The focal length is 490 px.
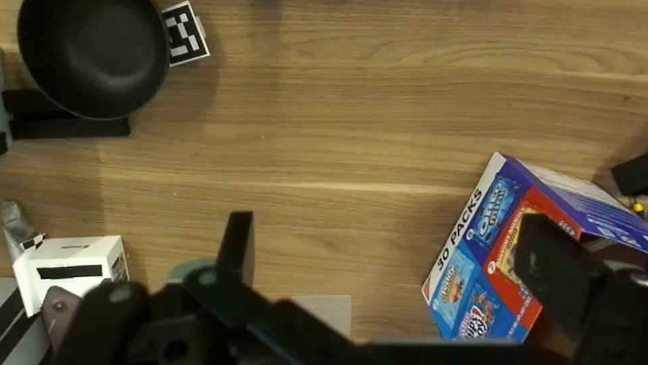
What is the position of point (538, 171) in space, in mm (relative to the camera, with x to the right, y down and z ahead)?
(269, -15, 639)

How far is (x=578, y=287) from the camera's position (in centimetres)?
13.3

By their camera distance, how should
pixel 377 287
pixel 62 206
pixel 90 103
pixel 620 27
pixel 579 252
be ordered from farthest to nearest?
1. pixel 377 287
2. pixel 62 206
3. pixel 620 27
4. pixel 90 103
5. pixel 579 252

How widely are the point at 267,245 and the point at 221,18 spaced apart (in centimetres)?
32.6

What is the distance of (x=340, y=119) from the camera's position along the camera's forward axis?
647 mm

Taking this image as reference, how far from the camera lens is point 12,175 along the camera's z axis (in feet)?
2.170

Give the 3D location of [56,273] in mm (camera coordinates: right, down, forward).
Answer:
(-367, 125, 660)

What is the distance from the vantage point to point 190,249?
0.722m

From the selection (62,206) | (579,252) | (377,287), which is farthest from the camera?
(377,287)

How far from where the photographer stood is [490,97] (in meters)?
0.642

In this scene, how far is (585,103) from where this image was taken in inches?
25.66

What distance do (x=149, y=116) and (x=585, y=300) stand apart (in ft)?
1.955

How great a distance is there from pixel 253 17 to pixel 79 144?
29.3 cm

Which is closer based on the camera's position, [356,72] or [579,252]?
[579,252]

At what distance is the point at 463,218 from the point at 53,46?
1.879 ft

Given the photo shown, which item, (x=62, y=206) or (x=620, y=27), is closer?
(x=620, y=27)

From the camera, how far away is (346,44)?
1.990 feet

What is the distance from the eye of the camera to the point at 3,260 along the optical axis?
28.22 inches

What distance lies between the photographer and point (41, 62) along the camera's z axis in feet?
1.805

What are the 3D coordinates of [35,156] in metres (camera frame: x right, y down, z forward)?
(-0.396, -0.035, 0.651)

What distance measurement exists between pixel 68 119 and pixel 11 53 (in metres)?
0.105

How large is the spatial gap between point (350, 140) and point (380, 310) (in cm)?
28.5
